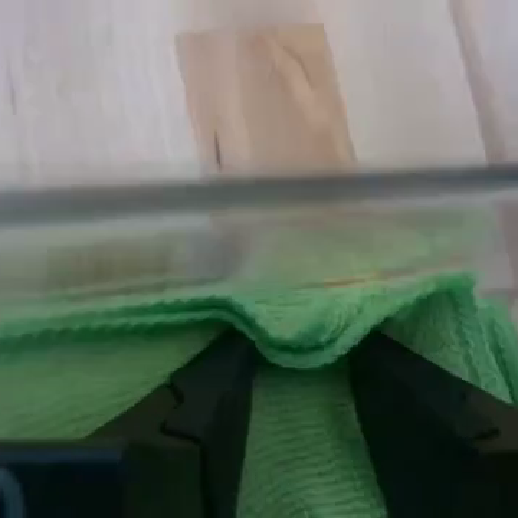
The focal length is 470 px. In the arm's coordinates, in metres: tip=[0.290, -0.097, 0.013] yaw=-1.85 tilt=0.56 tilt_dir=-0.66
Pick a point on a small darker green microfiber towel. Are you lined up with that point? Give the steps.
Small darker green microfiber towel: at (300, 323)
Going straight down, the gripper lands at: (301, 344)
Gap right in the image ≈ -0.003 m
Gap up in the image ≈ 0.004 m
Image right, in the arm's axes = (cos(yaw), sin(yaw)) = (cos(-1.85), sin(-1.85)) = (-0.276, -0.961)
Image up, in the arm's axes = (-sin(yaw), cos(yaw)) = (0.961, -0.276)
Move = gap right · image right + gap up · image up = -0.003 · (-0.276, -0.961) + 0.004 · (0.961, -0.276) = (0.005, 0.002) m
New position = tip + move = (0.290, -0.097) + (0.005, 0.002) = (0.295, -0.095) m
Length of the move = √(0.005² + 0.002²) = 0.005 m
Lined up (within 0.02 m)? 0.005 < 0.02, so yes
